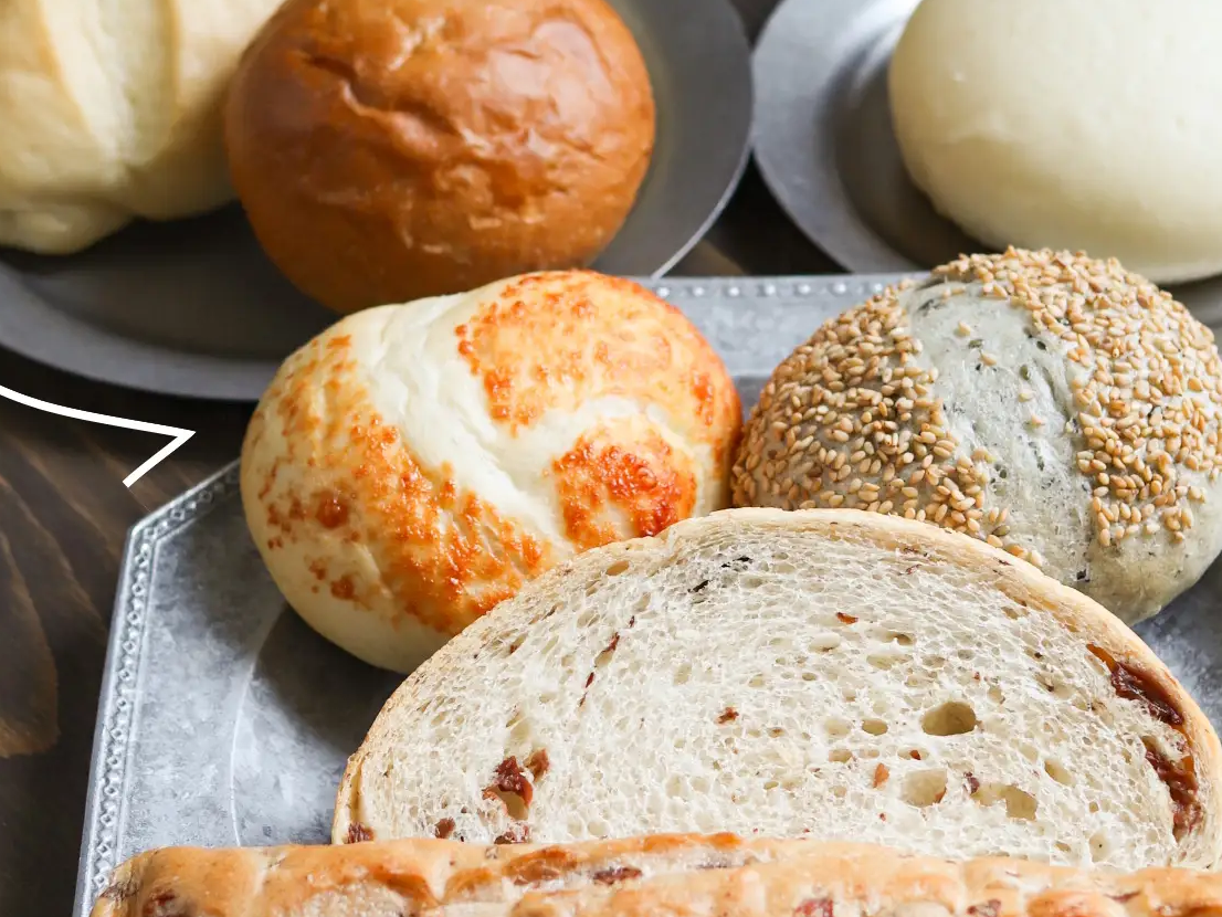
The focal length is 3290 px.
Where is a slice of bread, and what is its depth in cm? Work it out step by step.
Location: (802, 708)
Endpoints: (391, 701), (1204, 723)
Apparent span = sqrt((1204 - 391)**2 + (723 - 701)**2) = 813 px
Actual span ~ 14.4 cm
Distance from the camera = focal length * actual span / apparent span = 3290 * 14.4 / 813 = 58.3 cm
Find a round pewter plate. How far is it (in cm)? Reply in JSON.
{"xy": [217, 255], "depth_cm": 72.7}
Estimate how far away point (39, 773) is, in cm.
62.9
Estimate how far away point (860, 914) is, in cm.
53.8
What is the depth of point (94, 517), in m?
0.675
